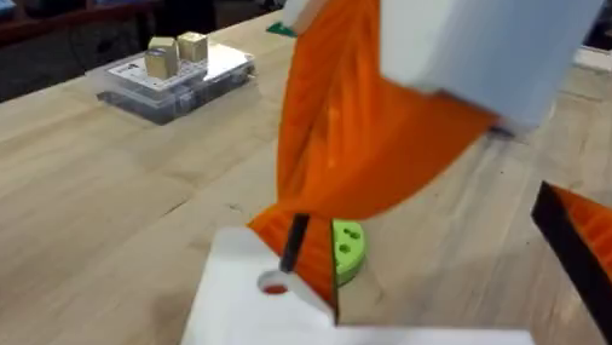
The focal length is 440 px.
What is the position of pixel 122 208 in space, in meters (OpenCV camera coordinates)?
(-0.172, 0.034, 0.428)

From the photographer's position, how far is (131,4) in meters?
1.365

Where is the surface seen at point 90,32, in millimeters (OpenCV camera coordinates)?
(-1368, -893, 2896)

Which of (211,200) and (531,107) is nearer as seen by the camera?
(531,107)

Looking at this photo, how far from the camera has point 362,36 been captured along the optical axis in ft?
0.397

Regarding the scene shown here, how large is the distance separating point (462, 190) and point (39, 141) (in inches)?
18.75

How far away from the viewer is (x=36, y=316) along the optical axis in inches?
12.95

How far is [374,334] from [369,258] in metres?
0.326

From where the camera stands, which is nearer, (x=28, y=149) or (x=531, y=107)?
(x=531, y=107)

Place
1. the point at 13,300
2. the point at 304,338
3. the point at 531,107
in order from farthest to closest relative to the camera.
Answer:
the point at 13,300, the point at 531,107, the point at 304,338

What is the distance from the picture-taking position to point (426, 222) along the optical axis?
0.433 m

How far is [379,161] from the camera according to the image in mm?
106

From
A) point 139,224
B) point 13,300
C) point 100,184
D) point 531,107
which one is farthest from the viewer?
point 100,184

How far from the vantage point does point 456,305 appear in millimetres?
352

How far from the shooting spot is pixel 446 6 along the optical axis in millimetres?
84

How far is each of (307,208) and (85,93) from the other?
0.594 metres

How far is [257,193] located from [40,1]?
104.6 centimetres

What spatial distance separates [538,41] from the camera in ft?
0.284

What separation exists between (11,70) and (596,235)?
284.4 centimetres

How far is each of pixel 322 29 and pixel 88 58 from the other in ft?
9.114

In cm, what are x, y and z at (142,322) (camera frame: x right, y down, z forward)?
(-11.9, 10.9, 32.8)

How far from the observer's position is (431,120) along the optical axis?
9.6 centimetres
